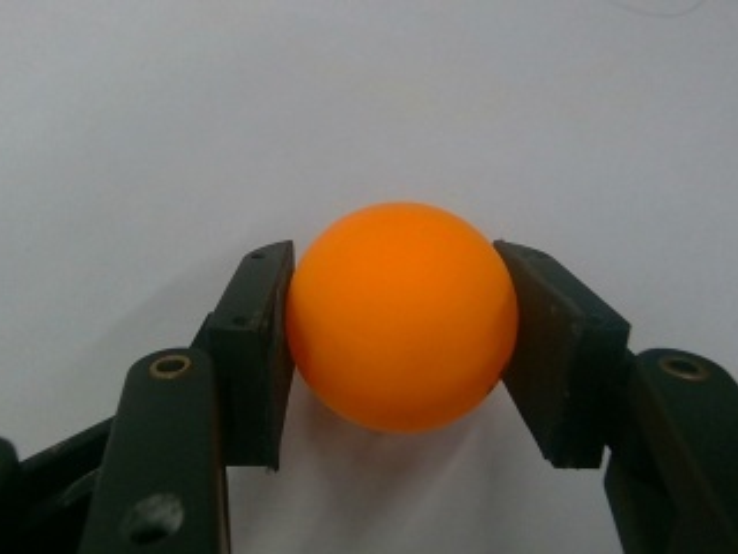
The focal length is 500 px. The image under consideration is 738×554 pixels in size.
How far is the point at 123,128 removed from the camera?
13.4cm

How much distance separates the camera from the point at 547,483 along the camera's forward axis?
0.111 m

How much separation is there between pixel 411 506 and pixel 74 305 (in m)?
0.088

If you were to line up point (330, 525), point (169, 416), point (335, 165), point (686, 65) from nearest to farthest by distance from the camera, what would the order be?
1. point (169, 416)
2. point (330, 525)
3. point (335, 165)
4. point (686, 65)

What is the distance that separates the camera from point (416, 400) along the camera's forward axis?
7.2 cm

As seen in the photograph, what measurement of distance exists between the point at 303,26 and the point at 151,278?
0.315 feet

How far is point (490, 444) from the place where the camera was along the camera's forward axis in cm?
11.3

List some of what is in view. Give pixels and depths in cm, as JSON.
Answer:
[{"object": "orange ball", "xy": [402, 315], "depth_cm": 7.0}]

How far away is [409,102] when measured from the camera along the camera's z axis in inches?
5.97

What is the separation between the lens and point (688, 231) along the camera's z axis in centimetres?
14.5

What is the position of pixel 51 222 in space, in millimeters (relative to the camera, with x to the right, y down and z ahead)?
(-79, -13, 120)

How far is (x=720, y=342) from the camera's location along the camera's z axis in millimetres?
131

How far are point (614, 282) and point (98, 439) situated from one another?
4.89 inches

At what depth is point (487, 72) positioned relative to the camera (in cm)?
16.1

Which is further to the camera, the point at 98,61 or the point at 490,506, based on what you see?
the point at 98,61

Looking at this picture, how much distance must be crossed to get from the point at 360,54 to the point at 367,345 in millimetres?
118

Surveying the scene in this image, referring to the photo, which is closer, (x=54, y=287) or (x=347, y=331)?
(x=347, y=331)

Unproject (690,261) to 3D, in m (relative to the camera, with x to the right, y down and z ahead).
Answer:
(0.088, -0.004, 0.141)
